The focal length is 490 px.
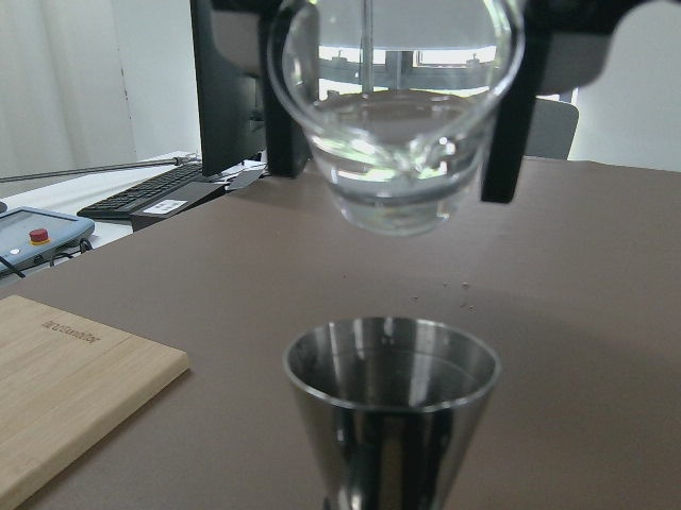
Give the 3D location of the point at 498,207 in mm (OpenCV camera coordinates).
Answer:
(268, -85, 843)

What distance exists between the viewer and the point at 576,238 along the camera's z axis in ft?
2.34

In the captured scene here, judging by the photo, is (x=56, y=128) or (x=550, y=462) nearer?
(x=550, y=462)

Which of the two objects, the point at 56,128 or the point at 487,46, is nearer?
the point at 487,46

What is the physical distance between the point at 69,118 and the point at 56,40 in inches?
13.15

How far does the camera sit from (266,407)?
0.39m

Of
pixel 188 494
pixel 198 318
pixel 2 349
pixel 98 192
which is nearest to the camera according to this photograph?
pixel 188 494

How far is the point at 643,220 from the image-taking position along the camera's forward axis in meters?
0.78

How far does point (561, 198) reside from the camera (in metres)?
0.89

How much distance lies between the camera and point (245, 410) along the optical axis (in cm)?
38.8

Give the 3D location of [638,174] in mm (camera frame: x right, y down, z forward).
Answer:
(629, -176, 1042)

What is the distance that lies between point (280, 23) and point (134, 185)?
1.33 meters

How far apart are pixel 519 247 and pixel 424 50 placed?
0.63 metres

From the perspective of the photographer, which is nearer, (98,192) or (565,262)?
(565,262)

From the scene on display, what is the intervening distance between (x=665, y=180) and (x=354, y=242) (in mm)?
724

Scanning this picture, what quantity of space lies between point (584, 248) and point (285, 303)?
42.4 cm

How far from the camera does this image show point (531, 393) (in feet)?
1.33

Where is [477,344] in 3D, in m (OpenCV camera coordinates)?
(0.031, 0.020, 0.111)

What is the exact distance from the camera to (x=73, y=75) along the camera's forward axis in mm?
2208

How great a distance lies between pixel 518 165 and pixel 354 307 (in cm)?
42.5

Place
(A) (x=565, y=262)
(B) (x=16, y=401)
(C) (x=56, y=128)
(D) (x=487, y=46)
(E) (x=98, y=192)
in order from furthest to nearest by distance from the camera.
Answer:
1. (C) (x=56, y=128)
2. (E) (x=98, y=192)
3. (A) (x=565, y=262)
4. (B) (x=16, y=401)
5. (D) (x=487, y=46)

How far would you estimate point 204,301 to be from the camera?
54.8 cm

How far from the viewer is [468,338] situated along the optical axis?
0.375 ft
